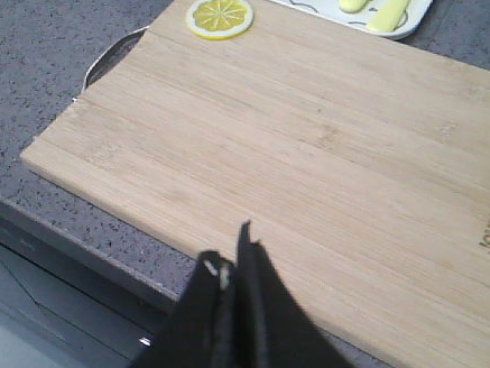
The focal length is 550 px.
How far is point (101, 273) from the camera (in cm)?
37.8
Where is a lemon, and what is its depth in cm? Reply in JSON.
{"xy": [215, 17], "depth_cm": 47.4}
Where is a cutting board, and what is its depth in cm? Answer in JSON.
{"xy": [387, 166], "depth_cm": 37.3}
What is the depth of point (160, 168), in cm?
38.3
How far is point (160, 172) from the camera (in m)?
0.381
